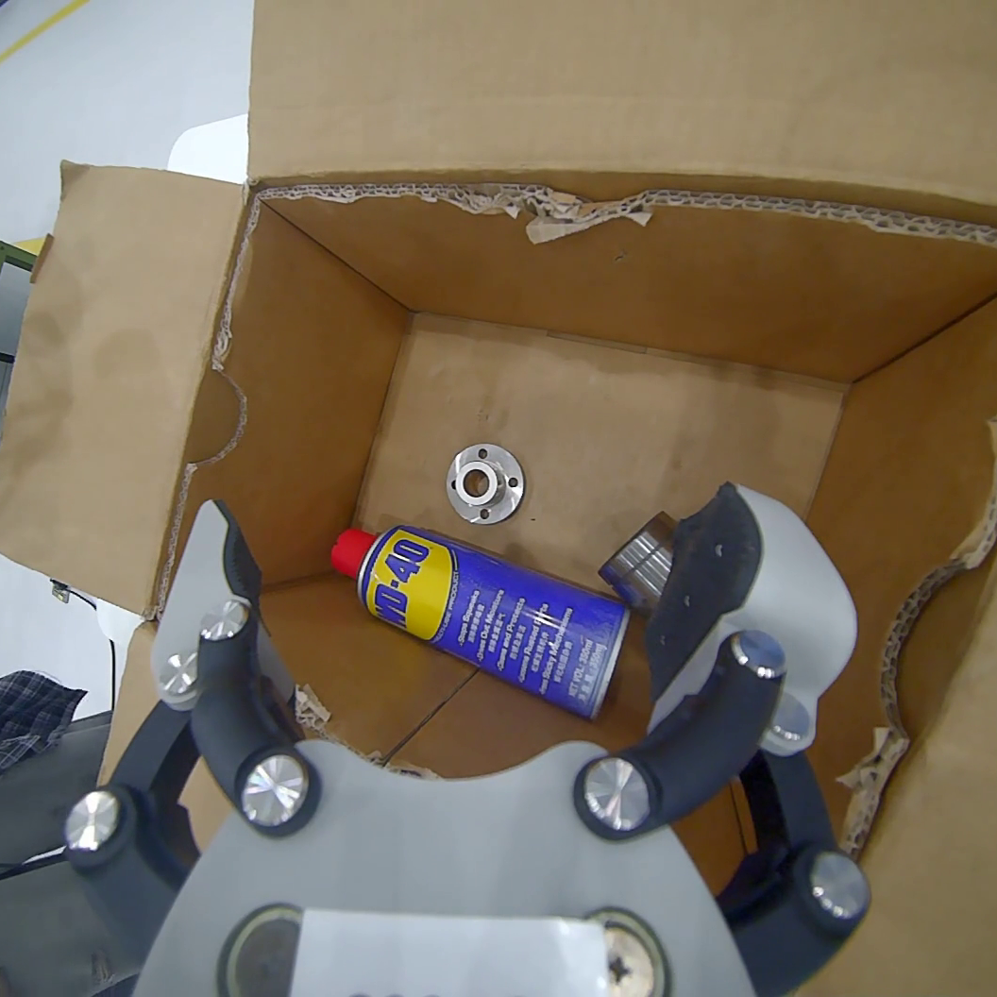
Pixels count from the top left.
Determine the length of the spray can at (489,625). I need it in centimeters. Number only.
16.2

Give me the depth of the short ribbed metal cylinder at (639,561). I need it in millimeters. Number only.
241

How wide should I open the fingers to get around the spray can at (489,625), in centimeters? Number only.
6.2

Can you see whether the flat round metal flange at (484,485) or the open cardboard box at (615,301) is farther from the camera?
flat round metal flange

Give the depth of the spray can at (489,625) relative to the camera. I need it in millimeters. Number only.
254

